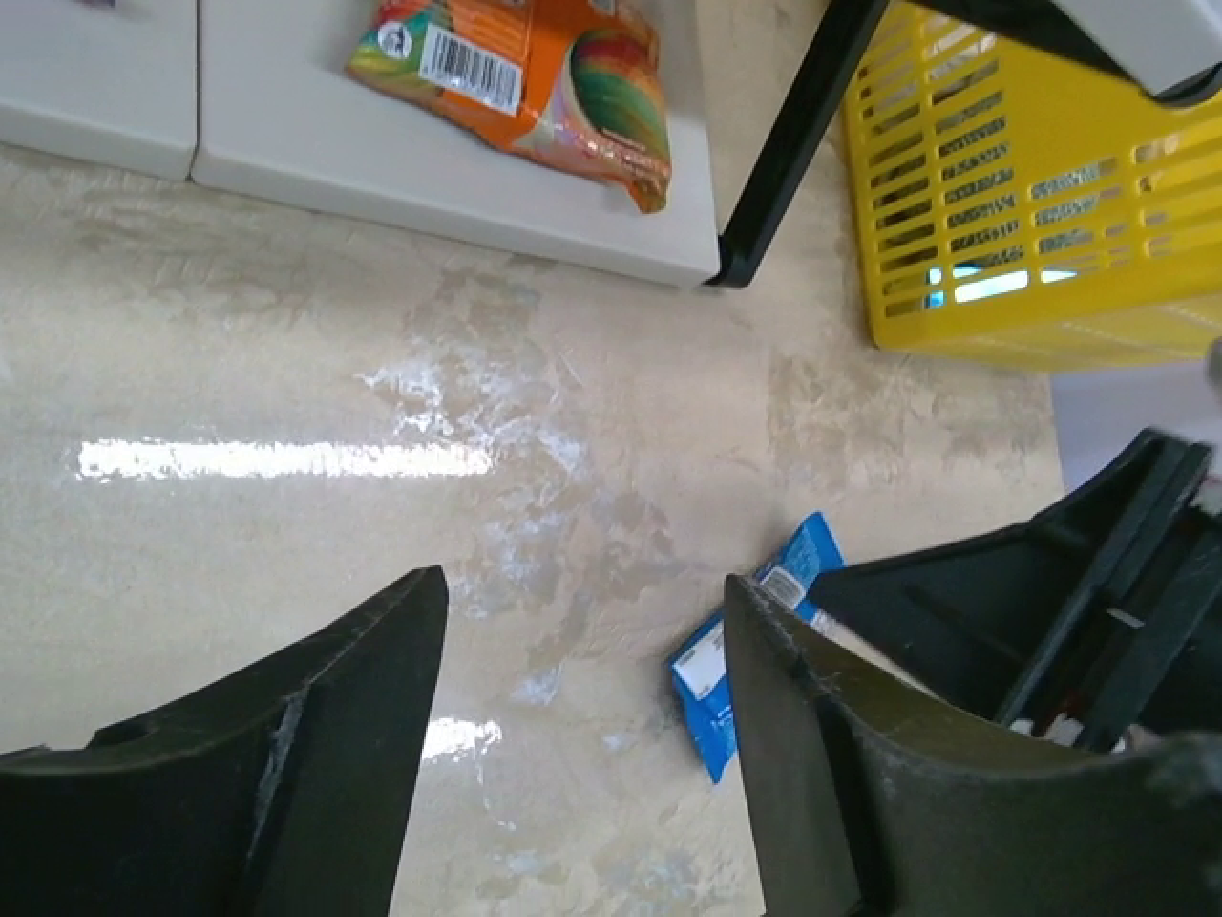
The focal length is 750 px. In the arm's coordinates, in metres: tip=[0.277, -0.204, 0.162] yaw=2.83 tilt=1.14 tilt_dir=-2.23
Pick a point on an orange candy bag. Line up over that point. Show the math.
Orange candy bag: at (548, 77)
Spot straight below the gripper: (343, 595)
Gap right in the picture ≈ 0.041 m
Gap up in the picture ≈ 0.190 m
Picture right, in the arm's axes = (cos(yaw), sin(yaw)) = (cos(2.83), sin(2.83)) = (-0.952, 0.307)
Picture up, in the arm's axes = (-sin(yaw), cos(yaw)) = (-0.307, -0.952)
Move = gap right · picture right + gap up · picture up = 0.041 · (-0.952, 0.307) + 0.190 · (-0.307, -0.952) = (-0.097, -0.168) m
Target = tip + move = (0.277, -0.204) + (-0.097, -0.168) = (0.180, -0.372) m
Distance to move = √((-0.097)² + (-0.168)²) = 0.194 m
Lined up before moving (within 0.02 m)? 0.194 ≥ 0.02, so no
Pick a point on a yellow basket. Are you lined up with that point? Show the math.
Yellow basket: at (1041, 205)
Spot straight below the gripper: (343, 595)
Gap right in the picture ≈ 0.304 m
Gap up in the picture ≈ 0.202 m
Picture right, in the arm's axes = (cos(yaw), sin(yaw)) = (cos(2.83), sin(2.83)) = (-0.952, 0.307)
Picture up, in the arm's axes = (-sin(yaw), cos(yaw)) = (-0.307, -0.952)
Move = gap right · picture right + gap up · picture up = 0.304 · (-0.952, 0.307) + 0.202 · (-0.307, -0.952) = (-0.351, -0.099) m
Target = tip + move = (0.277, -0.204) + (-0.351, -0.099) = (-0.074, -0.303) m
Distance to move = √((-0.351)² + (-0.099)²) = 0.365 m
Lined up (within 0.02 m)? 0.365 ≥ 0.02, so no
